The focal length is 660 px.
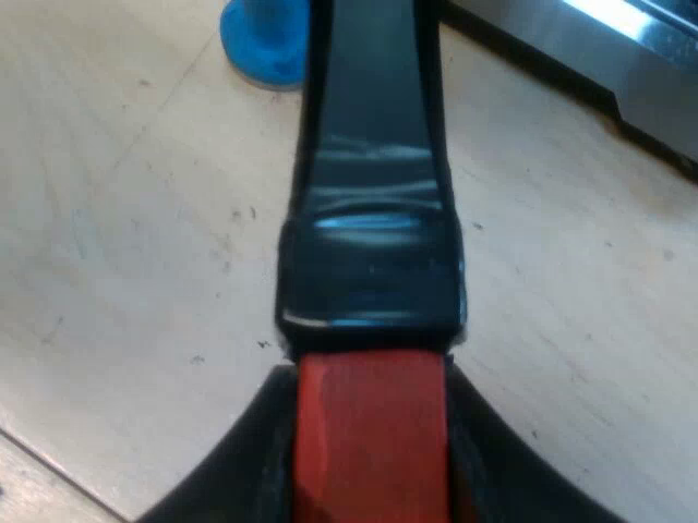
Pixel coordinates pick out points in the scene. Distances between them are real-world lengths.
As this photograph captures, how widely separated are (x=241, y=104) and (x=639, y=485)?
232mm

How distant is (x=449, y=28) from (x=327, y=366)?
0.881ft

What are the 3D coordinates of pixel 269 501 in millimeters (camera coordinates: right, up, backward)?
(-10, -26, -77)

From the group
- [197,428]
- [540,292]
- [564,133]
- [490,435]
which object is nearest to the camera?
[490,435]

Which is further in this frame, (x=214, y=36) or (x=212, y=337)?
(x=214, y=36)

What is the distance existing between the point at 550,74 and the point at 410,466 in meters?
0.268

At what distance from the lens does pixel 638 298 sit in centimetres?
28.9

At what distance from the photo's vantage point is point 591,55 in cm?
27.2

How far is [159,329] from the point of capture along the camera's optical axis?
10.56 inches

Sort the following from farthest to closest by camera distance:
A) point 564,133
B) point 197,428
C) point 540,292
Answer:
point 564,133, point 540,292, point 197,428

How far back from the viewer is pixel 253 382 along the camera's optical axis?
265mm

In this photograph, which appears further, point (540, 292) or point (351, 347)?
point (540, 292)

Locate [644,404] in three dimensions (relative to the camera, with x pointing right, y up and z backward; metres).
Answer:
(0.117, -0.054, -0.275)

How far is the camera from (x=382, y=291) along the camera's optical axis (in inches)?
3.47

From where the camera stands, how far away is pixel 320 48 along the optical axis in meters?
0.103

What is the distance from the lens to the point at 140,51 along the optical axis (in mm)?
306

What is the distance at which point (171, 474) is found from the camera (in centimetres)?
25.2

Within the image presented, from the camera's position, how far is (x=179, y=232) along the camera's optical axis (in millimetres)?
281

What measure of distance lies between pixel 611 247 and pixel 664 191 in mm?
40

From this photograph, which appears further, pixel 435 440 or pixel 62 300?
pixel 62 300

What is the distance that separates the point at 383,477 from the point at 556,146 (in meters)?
0.255

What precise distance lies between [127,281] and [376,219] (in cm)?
20.5

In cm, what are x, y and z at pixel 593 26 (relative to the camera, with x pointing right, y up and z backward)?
(9.3, 9.8, -26.7)
